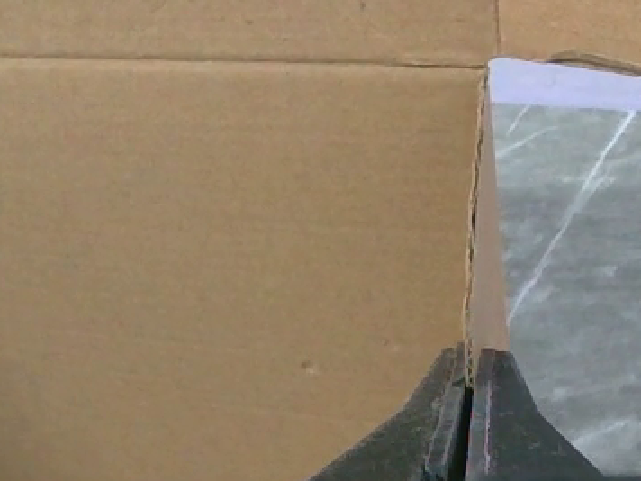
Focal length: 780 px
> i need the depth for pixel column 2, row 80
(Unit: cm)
I'd say 20.6 centimeters.
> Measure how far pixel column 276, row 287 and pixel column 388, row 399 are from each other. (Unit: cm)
I'd say 4.4 centimeters.
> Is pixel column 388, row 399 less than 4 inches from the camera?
No.
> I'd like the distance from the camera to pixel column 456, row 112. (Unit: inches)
I'd estimate 6.4 inches.
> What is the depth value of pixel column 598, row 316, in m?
Estimated at 0.379 meters.
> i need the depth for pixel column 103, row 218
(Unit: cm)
Pixel column 103, row 218 sits about 22.0 centimeters away.
